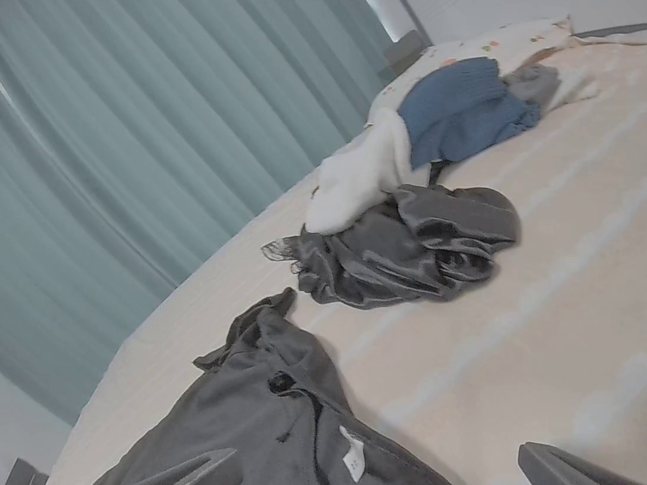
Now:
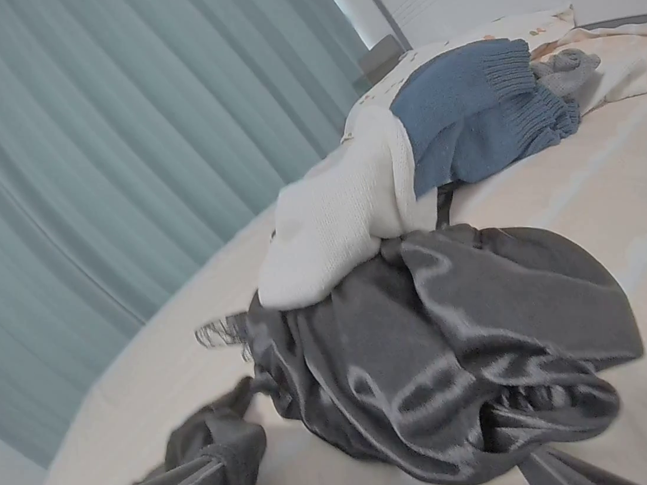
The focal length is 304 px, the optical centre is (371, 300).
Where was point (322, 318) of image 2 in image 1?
[348, 237]
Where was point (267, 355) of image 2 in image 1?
[311, 258]
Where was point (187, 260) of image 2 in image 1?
[219, 230]
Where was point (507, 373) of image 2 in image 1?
[440, 243]
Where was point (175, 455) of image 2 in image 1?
[241, 329]
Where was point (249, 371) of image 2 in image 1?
[293, 281]
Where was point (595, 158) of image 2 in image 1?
[538, 144]
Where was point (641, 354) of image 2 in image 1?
[517, 241]
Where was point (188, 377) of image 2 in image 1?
[237, 303]
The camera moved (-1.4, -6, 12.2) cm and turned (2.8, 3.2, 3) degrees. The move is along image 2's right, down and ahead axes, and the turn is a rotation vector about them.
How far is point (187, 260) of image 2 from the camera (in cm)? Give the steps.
In image 1: (219, 230)
Lens distortion: too large to triangulate
Depth ≈ 129.2 cm
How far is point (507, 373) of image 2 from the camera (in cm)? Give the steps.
In image 1: (440, 243)
Lens distortion: too large to triangulate
Depth ≈ 10.0 cm
